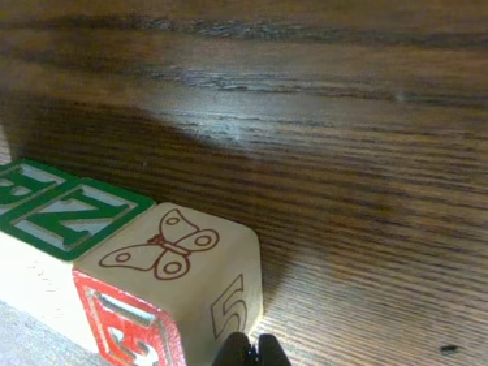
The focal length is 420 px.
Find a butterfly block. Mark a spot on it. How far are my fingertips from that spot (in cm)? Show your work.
Where the fingertips would meet: pixel (249, 354), depth ≈ 9.5 cm
Butterfly block: pixel (168, 279), depth ≈ 8.6 cm
Ahead = object depth - fingertip depth = 8.6 - 9.5 = -0.9 cm
Right of the fingertips ≈ -1.6 cm
Down from the fingertips ≈ -1.9 cm
Straight-line distance = sqrt(ahead^2 + right^2 + down^2) = sqrt((-0.9)^2 + (-1.6)^2 + (-1.9)^2) = 2.6 cm
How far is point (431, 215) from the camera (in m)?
0.075
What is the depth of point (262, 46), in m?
0.076
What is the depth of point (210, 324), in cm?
8.8
